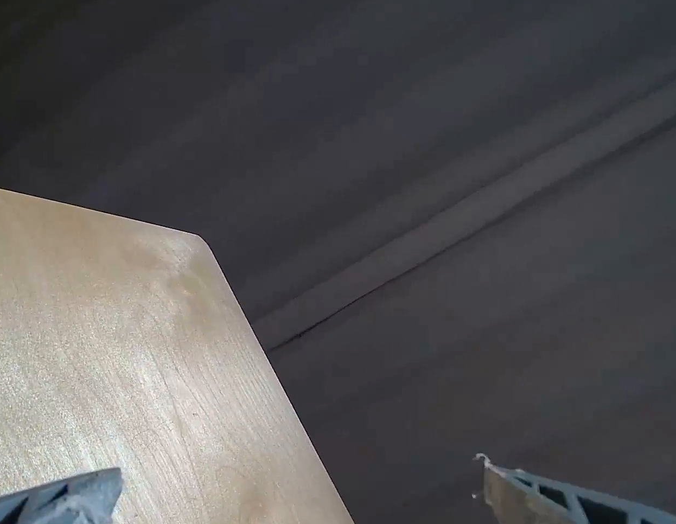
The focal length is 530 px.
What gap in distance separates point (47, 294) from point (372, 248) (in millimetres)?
826

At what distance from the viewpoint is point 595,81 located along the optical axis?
1025 millimetres

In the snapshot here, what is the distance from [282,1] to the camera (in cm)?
115.6

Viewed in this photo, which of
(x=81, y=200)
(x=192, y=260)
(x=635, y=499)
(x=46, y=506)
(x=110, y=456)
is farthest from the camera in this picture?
(x=81, y=200)

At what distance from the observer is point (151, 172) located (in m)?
1.182

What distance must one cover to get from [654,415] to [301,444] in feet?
2.593

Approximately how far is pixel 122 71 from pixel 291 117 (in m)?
0.433

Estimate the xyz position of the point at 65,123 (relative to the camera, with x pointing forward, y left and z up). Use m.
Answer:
(1.237, 0.649, 0.342)

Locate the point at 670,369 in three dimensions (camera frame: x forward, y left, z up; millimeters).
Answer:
(958, -637, -194)

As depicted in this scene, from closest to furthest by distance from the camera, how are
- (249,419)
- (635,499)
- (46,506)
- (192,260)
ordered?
(46,506), (249,419), (192,260), (635,499)

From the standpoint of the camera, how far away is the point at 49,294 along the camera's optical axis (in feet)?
0.972

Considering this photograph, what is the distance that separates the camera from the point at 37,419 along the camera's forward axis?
0.777ft

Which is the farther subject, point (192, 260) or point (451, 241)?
point (451, 241)

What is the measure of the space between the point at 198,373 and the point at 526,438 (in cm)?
81.0

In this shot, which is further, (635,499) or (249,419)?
(635,499)

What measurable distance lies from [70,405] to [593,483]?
101.4 centimetres

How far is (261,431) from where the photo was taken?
449 mm

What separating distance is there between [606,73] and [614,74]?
0.055ft

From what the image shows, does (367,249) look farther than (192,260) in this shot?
Yes

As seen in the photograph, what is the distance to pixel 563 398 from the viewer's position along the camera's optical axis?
0.994 metres

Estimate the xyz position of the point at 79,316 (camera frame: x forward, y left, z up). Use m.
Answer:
(0.310, 0.158, -0.031)

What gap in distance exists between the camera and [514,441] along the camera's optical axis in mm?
1005

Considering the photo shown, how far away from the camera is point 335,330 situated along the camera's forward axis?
3.585 ft
